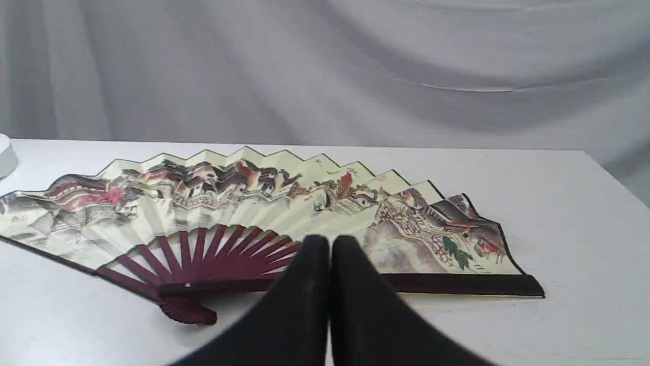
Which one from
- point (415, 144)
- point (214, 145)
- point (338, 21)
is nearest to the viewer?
point (214, 145)

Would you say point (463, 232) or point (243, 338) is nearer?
point (243, 338)

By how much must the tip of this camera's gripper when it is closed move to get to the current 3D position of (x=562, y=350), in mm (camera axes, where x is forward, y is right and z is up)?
(236, 179, -119)

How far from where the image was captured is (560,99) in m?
1.571

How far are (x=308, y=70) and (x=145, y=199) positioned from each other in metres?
1.022

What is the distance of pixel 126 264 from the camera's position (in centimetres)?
44.0

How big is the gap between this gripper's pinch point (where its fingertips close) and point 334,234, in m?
0.347

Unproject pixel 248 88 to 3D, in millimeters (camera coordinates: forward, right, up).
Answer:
(1508, -263, 221)

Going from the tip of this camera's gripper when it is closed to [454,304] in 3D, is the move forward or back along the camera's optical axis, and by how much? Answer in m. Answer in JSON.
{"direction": "forward", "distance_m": 0.278}

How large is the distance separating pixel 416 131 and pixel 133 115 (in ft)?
3.111

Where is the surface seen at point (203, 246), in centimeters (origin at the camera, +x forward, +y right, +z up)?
(45.8, -12.4, -8.9)

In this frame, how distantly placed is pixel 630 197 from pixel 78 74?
1459 mm

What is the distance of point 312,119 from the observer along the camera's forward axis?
1573 millimetres

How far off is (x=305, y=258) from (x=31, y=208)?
539 millimetres

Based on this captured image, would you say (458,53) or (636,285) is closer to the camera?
(636,285)

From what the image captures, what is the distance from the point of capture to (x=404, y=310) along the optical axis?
0.079 metres

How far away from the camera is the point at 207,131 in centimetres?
156.0

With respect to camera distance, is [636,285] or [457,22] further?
[457,22]

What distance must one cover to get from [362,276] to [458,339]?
314 millimetres

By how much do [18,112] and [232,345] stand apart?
5.439 ft

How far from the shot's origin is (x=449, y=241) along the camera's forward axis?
18.00 inches

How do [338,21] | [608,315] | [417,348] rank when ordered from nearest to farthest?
[417,348] < [608,315] < [338,21]

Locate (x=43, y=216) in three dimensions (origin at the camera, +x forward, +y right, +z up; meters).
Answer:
(0.509, -0.313, -0.066)

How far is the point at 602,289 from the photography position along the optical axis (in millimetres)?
419

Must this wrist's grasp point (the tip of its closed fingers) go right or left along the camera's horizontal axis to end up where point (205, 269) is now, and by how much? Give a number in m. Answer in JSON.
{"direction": "left", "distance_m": 0.112}

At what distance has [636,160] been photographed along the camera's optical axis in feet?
5.592

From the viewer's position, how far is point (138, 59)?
1.435 m
